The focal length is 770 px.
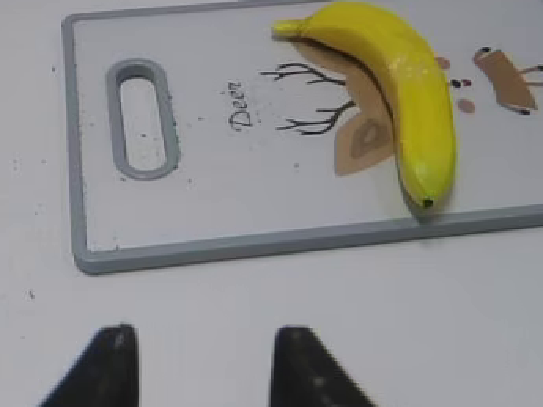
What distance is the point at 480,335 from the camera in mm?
403

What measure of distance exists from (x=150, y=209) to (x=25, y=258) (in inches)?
2.86

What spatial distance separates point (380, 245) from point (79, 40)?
0.249m

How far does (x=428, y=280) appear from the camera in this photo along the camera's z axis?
16.61 inches

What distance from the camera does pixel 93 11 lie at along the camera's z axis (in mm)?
539

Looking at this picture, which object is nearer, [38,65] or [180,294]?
[180,294]

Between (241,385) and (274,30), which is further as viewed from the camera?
(274,30)

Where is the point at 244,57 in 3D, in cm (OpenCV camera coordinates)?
(-1.8, -9.8, 51.6)

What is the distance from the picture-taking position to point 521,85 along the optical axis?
1.703 ft

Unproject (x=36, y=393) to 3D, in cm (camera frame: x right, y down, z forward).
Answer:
(-11.0, 9.0, 35.7)

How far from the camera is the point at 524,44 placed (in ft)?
1.791

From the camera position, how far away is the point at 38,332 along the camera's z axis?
0.378 meters

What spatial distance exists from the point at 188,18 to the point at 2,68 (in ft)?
0.438

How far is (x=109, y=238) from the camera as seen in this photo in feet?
1.352

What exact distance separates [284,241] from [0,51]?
244mm

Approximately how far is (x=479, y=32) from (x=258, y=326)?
0.927 feet

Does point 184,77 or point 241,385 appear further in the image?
point 184,77

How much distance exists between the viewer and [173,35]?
526 mm

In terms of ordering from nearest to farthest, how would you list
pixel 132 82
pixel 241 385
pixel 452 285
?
pixel 241 385
pixel 452 285
pixel 132 82

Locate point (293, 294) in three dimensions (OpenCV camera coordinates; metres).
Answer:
(0.011, 0.048, 0.408)

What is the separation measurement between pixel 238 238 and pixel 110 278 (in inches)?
2.83

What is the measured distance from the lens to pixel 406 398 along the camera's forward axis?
376 millimetres

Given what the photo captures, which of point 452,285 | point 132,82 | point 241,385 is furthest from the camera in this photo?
point 132,82
